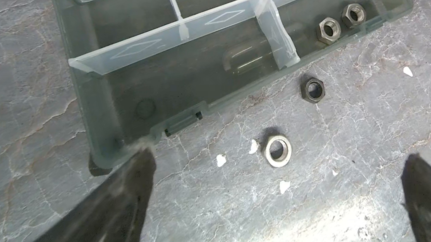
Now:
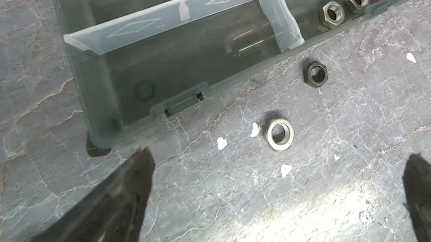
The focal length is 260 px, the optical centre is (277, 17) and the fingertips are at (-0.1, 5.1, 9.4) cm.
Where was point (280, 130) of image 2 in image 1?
[278, 146]
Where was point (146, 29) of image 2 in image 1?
[148, 49]
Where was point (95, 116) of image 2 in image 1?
[97, 136]
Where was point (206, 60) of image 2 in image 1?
[206, 78]
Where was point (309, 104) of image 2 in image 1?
[307, 120]
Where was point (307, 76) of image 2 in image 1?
[305, 92]
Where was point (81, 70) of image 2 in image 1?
[84, 91]
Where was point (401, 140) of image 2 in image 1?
[399, 155]
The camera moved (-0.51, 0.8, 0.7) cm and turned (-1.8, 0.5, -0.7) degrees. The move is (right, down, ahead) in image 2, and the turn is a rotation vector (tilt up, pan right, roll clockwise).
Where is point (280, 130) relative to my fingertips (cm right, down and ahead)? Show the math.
Same point in image 1: (278, 146)
Lens distortion: small
Corrected for the turn = (278, 146) rotated by (1.8, -0.5, 0.7) degrees = (274, 136)
Shift in x = 274 - 280 = -6 px, too small to triangulate
Depth ≈ 23.2 cm
Right of the camera ≈ 0.2 cm
Down from the camera ≈ 9.5 cm
From the fingertips = (right, down, depth) - fingertips = (0.2, 9.5, 23.2) - (-0.1, 5.1, 9.4) = (0.3, 4.4, 13.8) cm
Between the fingers? no
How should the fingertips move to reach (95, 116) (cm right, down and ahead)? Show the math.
Same point in image 1: (97, 136)
Lens distortion: small, but non-square pixels can throw off triangulation
Depth ≈ 16.2 cm
Right of the camera ≈ -11.5 cm
Down from the camera ≈ 5.9 cm
From the fingertips = (right, down, depth) - fingertips = (-11.5, 5.9, 16.2) - (-0.1, 5.1, 9.4) = (-11.4, 0.8, 6.8) cm
Between the fingers? no
